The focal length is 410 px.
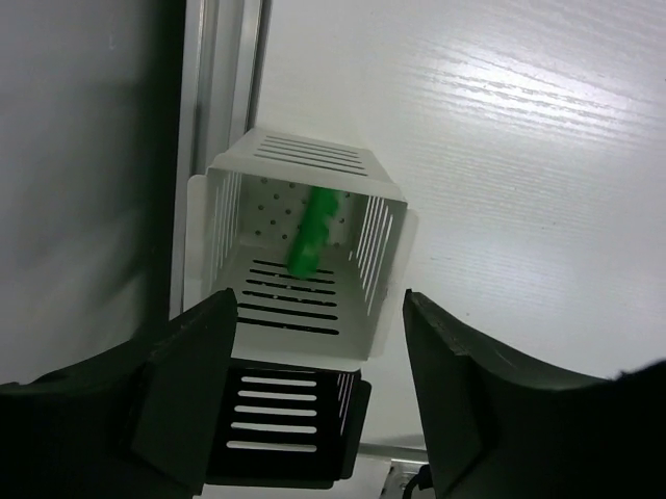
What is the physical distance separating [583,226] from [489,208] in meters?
0.068

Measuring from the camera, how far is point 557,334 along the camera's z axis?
1.016 ft

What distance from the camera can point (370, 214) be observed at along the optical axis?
0.737 ft

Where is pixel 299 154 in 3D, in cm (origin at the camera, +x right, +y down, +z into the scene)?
(-1.7, -4.3, 18.2)

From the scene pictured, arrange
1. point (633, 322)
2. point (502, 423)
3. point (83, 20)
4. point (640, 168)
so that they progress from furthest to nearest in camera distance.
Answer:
point (633, 322)
point (640, 168)
point (83, 20)
point (502, 423)

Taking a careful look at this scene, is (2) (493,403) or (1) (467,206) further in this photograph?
(1) (467,206)

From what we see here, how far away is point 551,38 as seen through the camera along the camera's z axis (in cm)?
22.4

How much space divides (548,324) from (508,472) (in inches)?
10.78

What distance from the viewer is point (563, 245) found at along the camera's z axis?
0.911ft

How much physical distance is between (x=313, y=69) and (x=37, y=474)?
216 mm

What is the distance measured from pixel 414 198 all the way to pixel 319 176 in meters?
0.126

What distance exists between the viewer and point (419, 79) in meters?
0.230

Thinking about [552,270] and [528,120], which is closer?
[528,120]

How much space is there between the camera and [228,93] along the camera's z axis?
0.255m

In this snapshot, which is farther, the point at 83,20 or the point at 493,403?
the point at 83,20

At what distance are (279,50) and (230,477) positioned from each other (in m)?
0.228

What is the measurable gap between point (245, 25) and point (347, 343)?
180mm

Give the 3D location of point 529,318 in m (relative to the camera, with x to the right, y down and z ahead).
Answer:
(0.143, 0.051, 0.302)

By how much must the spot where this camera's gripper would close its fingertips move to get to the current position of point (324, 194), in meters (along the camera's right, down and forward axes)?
(-0.001, -0.051, 0.094)

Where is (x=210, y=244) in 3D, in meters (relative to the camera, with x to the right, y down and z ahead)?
(-0.050, -0.002, 0.162)

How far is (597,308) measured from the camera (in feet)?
0.987

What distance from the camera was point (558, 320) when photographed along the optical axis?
0.304 metres

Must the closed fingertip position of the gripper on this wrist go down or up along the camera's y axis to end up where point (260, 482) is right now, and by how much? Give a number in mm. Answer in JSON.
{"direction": "down", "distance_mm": 103}

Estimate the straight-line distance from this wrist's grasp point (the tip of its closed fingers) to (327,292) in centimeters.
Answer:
7.6

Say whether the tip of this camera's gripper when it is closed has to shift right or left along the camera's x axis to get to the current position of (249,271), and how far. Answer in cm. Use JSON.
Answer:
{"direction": "left", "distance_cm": 4.3}

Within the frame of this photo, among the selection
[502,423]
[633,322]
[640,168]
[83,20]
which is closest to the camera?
[502,423]

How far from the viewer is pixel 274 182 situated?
0.807ft
